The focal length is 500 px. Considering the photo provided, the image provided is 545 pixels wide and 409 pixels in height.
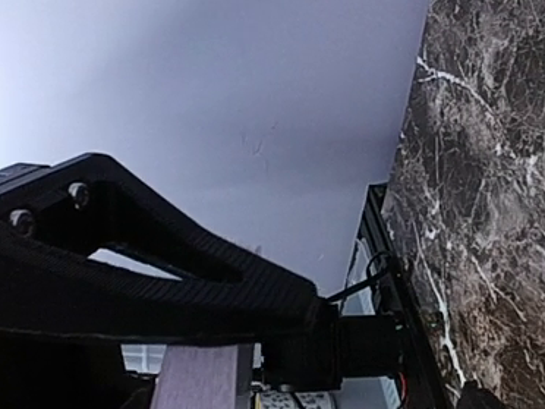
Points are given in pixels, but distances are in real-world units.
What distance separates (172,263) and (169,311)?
0.107 ft

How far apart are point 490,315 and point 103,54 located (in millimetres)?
444

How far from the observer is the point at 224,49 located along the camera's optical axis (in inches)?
19.79

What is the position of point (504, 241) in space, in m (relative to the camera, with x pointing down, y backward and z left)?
(0.027, -0.311, -0.155)

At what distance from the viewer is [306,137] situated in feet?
1.869

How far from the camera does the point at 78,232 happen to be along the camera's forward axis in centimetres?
11.9

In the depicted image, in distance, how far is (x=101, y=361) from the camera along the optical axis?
153mm

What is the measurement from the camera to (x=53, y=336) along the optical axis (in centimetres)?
9.0

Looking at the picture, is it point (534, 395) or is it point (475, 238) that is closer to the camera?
point (534, 395)

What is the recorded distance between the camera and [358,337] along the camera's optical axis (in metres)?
0.450

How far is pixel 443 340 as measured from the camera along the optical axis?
0.399 meters

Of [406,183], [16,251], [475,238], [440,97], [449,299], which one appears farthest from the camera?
[406,183]

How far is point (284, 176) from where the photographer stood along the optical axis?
0.601 metres

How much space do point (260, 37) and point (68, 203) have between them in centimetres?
42.1

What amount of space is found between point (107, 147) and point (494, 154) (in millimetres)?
425

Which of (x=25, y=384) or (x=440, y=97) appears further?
(x=440, y=97)

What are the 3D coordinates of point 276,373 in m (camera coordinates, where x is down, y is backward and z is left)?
(0.145, -0.416, -0.002)

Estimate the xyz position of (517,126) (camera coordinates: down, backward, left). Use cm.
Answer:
(-4.9, -29.5, -15.9)

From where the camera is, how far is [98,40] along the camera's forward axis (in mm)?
490

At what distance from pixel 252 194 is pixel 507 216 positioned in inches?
13.99

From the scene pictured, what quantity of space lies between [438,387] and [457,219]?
0.146 metres

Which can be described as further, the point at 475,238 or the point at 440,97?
the point at 440,97

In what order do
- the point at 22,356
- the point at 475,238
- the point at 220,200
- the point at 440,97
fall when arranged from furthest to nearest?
the point at 220,200 > the point at 440,97 > the point at 475,238 > the point at 22,356
